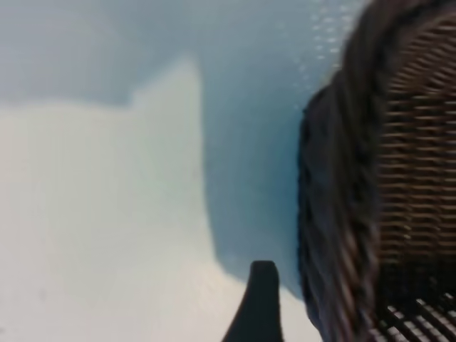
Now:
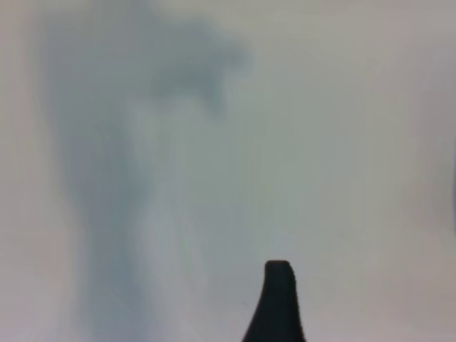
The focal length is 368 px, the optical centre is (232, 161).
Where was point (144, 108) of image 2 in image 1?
out of view
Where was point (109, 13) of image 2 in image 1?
out of view
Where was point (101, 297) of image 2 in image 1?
out of view
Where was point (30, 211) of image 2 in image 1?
out of view
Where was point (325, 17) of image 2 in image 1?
out of view
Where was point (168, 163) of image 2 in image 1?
out of view
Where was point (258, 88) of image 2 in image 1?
out of view
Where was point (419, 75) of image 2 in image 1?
out of view
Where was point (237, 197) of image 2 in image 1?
out of view
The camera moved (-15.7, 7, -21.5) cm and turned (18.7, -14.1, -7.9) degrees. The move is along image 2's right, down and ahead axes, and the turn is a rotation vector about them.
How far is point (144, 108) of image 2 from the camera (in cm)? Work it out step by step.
Same point in image 1: out of view, so can't triangulate
Depth ≈ 40.4 cm
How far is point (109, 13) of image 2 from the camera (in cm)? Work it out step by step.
Same point in image 1: out of view, so can't triangulate
Depth ≈ 40.7 cm
